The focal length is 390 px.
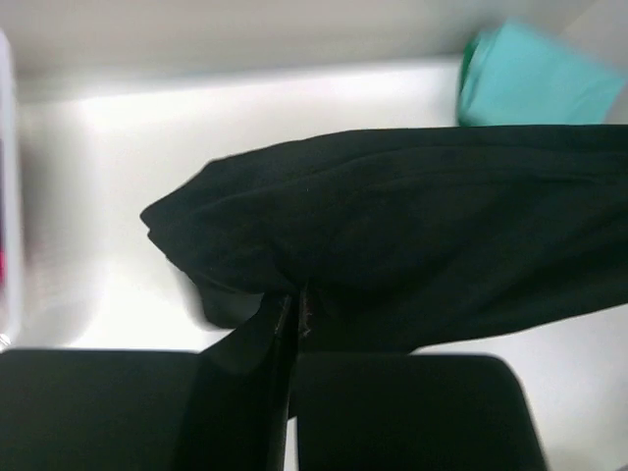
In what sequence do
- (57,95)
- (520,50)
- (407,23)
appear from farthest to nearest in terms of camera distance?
1. (520,50)
2. (407,23)
3. (57,95)

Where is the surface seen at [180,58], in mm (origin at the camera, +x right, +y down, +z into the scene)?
(-184, -248, 525)

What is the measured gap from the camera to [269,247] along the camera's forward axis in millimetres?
152

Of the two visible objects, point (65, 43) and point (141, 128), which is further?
point (141, 128)

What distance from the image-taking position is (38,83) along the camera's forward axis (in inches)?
19.53

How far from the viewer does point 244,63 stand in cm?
56.9

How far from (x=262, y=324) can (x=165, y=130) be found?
20.88 inches

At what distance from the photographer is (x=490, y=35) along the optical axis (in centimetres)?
68.5

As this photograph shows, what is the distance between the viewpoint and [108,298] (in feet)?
1.534

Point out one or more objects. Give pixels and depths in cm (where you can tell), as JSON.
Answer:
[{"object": "folded teal t-shirt", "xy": [530, 88], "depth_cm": 65.7}, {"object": "black t-shirt", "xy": [392, 226]}]

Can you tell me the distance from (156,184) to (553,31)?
790mm

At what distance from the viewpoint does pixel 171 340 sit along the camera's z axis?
471 mm

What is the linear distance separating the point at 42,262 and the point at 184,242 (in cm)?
41.5

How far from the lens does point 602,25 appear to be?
69.6cm

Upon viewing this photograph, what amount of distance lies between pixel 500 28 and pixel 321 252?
0.708m

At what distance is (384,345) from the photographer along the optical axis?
0.175 metres

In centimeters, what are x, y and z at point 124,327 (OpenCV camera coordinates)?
(-22.9, 10.6, 46.3)

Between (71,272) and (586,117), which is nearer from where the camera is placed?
(71,272)
